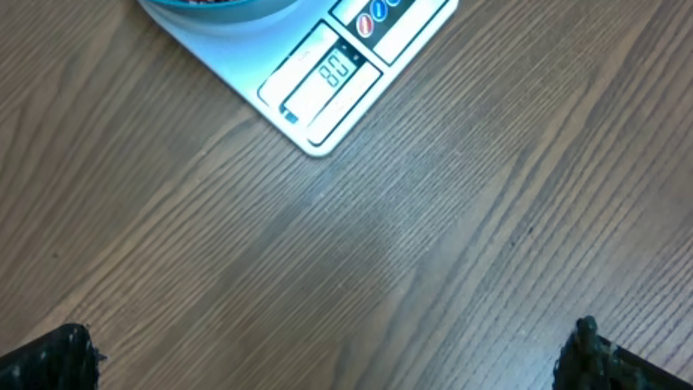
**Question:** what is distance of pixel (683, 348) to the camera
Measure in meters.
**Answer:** approximately 0.328 m

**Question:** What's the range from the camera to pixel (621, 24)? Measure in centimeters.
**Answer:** approximately 34.3 cm

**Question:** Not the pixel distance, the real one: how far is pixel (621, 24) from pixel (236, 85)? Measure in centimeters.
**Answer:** approximately 27.1 cm

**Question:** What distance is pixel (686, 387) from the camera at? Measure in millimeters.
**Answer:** approximately 71 mm

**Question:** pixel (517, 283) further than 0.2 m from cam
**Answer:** yes

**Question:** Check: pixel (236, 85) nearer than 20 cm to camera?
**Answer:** no

